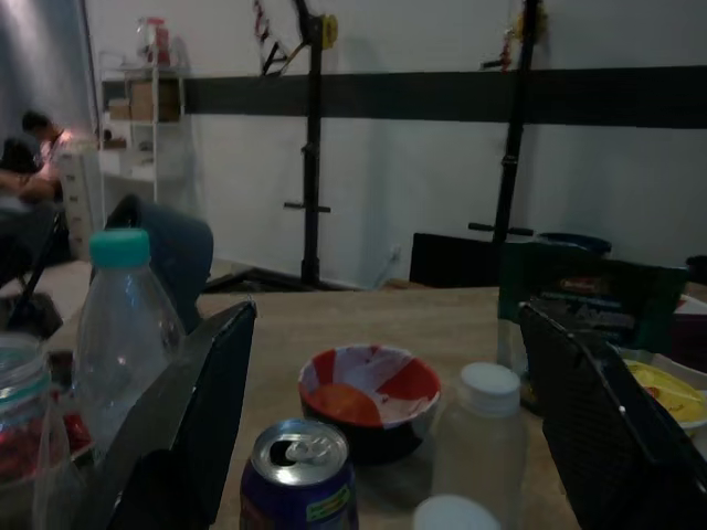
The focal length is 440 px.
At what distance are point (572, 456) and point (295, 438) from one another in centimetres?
19.9

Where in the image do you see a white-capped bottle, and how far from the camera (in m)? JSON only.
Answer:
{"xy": [474, 431], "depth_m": 0.286}

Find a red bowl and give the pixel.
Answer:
[369,393]

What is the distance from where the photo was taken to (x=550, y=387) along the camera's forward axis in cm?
9.0

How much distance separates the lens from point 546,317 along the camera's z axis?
3.75 inches

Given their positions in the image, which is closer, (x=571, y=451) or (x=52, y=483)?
(x=571, y=451)

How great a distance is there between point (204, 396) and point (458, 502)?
6.42 inches

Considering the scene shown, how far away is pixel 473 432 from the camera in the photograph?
28.6 cm

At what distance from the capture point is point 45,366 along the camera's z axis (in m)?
0.151

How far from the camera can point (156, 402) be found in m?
0.071

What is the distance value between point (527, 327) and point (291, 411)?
1.244ft

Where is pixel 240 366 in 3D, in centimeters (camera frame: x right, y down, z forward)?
(-2.4, 2.0, 9.2)

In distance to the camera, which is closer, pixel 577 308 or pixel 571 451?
pixel 571 451

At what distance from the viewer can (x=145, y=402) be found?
0.234 ft

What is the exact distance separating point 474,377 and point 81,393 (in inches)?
9.41

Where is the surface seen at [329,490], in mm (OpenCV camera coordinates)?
(-14, 116, 230)

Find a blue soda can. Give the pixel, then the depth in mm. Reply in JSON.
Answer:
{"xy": [299, 477], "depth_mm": 231}

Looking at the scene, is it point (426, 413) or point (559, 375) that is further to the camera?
point (426, 413)

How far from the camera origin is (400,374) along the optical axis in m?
0.435

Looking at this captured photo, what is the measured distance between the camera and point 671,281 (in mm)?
388
